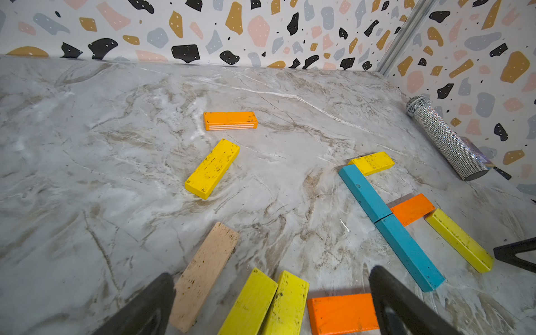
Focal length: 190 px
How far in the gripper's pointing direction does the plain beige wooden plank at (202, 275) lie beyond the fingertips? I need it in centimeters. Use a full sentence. Looking down the gripper's axis, the fingertips are behind the plain beige wooden plank at (202, 275) by 5.5 cm.
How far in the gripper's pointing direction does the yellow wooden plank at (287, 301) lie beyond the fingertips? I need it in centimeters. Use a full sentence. Looking down the gripper's axis, the fingertips are behind the yellow wooden plank at (287, 301) by 4.6 cm.
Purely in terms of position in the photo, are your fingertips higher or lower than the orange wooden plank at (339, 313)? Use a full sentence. The fingertips are higher in the photo.
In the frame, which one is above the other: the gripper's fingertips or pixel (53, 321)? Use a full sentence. The gripper's fingertips appear above pixel (53, 321) in the frame.
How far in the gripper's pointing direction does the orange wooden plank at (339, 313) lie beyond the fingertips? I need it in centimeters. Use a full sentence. Looking down the gripper's axis, the fingertips are behind the orange wooden plank at (339, 313) by 4.5 cm.
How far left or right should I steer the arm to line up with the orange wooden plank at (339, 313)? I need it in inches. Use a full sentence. The arm's lateral step to align the jaws with the orange wooden plank at (339, 313) is 2.9 in to the right.
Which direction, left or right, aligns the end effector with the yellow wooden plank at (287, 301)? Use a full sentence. Compared with the jaws, the yellow wooden plank at (287, 301) is off to the right.
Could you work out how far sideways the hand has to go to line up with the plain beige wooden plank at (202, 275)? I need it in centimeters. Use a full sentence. To line the gripper up with the plain beige wooden plank at (202, 275), it needs to move 5.8 cm to the left.
